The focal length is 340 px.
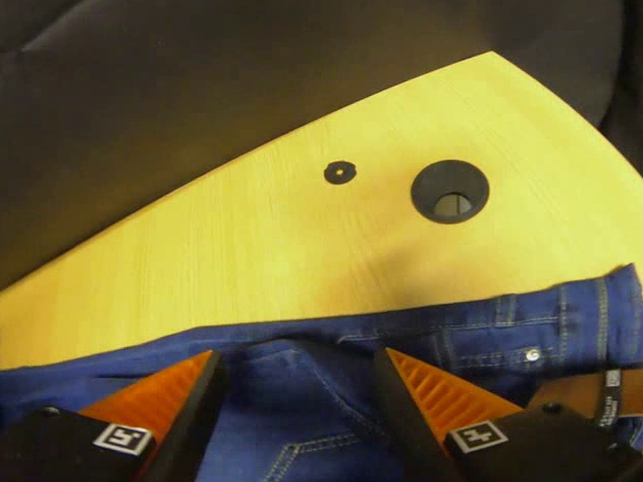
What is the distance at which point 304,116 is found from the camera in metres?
0.298

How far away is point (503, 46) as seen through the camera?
0.872ft

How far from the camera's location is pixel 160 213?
1.073 ft

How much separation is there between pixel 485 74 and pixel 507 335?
0.274 metres

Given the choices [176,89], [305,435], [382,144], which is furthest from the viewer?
[382,144]

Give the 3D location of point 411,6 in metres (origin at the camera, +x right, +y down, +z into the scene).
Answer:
(0.084, -0.220, 0.204)

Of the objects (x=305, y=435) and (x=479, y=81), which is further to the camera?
(x=479, y=81)

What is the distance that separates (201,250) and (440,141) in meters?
0.238

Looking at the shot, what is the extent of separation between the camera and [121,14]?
132 mm

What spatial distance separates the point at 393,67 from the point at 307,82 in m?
0.088

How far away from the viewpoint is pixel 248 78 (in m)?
0.231

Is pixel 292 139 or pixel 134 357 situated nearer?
pixel 134 357

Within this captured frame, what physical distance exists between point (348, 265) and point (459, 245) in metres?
0.080

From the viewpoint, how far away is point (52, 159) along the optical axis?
0.211m

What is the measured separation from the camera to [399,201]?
9.62 inches

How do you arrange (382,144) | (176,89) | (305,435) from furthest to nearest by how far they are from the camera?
(382,144), (176,89), (305,435)

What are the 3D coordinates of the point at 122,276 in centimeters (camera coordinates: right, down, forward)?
(-21.5, 4.9, 31.1)

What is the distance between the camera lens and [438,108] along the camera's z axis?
267 millimetres

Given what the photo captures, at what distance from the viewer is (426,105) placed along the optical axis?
0.896ft

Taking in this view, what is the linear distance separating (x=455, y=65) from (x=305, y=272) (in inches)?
11.17

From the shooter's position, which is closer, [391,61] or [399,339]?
[399,339]

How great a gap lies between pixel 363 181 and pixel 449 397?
20.1 cm

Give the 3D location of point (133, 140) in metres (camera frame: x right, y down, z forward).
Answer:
(-0.163, -0.097, 0.241)
